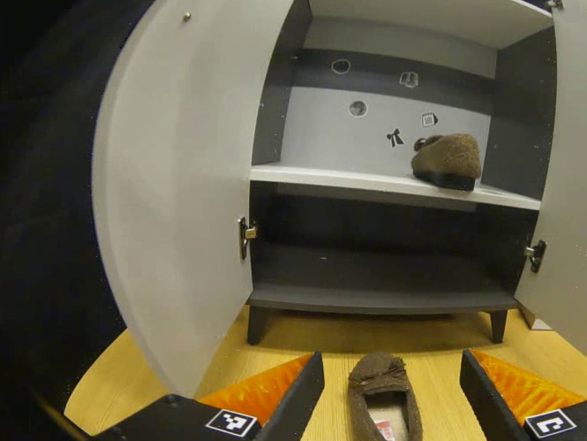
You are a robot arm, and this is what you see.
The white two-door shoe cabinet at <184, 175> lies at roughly 9 in from the camera.
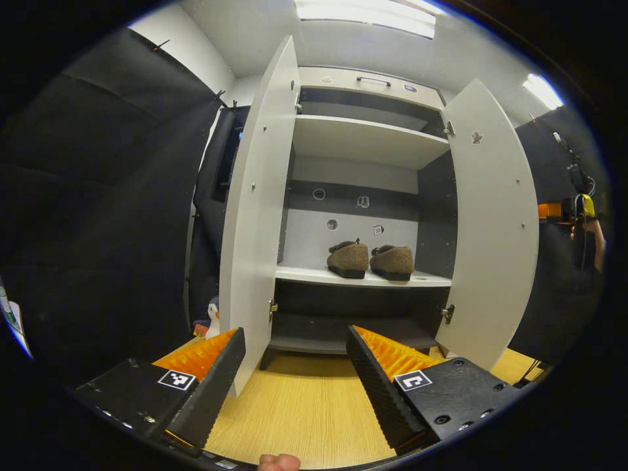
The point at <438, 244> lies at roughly 22 in from the camera.
